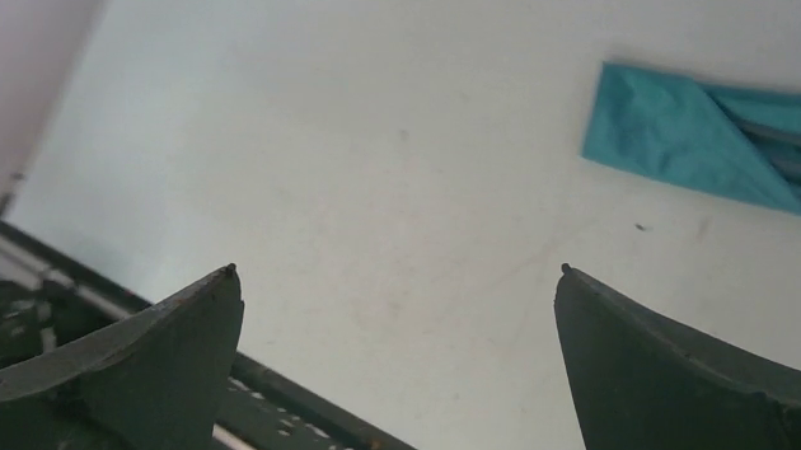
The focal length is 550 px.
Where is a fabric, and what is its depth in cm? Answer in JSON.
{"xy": [663, 132], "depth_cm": 45.3}
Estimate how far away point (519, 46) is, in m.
0.533
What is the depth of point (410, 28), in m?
0.579
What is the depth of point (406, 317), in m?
0.515
